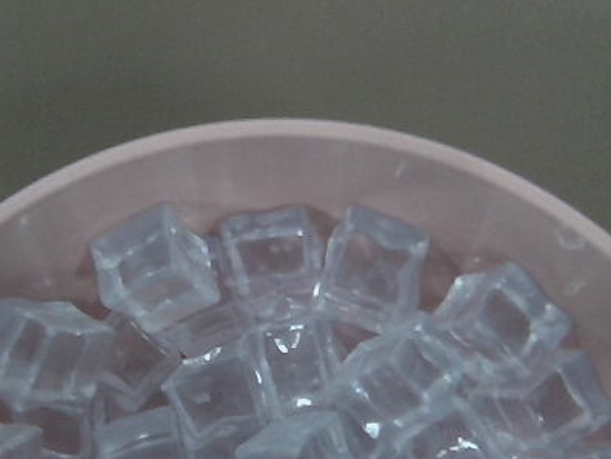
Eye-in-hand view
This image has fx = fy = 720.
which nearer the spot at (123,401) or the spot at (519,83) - the spot at (123,401)
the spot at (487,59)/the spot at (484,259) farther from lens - the spot at (487,59)
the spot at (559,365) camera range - 172 mm
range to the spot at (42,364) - 165 mm
